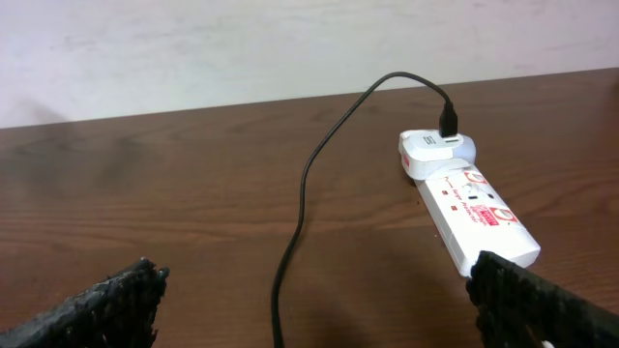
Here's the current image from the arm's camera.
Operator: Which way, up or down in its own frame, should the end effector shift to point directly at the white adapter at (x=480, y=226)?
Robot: down
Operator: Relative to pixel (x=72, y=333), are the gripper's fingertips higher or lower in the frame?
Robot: higher
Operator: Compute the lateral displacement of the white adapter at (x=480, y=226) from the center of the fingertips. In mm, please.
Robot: 147 right
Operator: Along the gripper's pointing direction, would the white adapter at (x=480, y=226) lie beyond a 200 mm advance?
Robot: nope
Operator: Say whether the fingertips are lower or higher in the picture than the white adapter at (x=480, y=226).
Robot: lower
